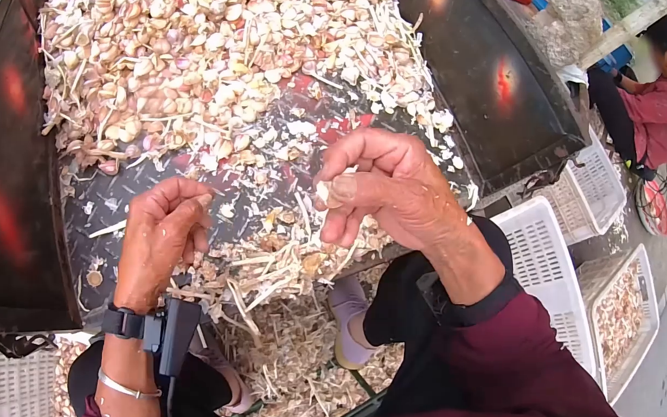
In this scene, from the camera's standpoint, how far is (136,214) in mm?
262

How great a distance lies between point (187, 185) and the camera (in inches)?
12.12

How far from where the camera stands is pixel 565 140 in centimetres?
36.5

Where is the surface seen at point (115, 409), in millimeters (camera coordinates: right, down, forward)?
(-187, 172, 204)

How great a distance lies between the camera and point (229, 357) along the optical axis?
2.258 ft

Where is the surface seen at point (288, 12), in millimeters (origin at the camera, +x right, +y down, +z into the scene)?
(-65, -329, 486)

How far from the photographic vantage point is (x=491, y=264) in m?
0.273

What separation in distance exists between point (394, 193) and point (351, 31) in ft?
1.430

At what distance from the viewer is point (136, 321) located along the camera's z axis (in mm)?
239

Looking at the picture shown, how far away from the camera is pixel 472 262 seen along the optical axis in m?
0.269

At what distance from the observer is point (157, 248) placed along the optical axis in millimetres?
257

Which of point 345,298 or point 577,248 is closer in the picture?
point 345,298

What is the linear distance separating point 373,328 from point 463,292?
38.0 centimetres

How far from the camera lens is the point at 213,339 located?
0.686 meters

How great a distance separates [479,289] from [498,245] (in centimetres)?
13.8

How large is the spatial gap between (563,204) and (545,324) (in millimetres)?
814

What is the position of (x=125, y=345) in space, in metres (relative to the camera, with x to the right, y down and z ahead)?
(-0.179, 0.116, 0.230)

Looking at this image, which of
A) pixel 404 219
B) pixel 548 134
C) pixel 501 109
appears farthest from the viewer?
pixel 501 109

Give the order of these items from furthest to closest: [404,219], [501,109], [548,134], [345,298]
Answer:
1. [345,298]
2. [501,109]
3. [548,134]
4. [404,219]

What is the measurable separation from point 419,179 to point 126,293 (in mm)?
257

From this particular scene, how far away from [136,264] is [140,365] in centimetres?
9.2

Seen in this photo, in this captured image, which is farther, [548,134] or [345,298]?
[345,298]

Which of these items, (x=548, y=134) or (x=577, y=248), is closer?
(x=548, y=134)
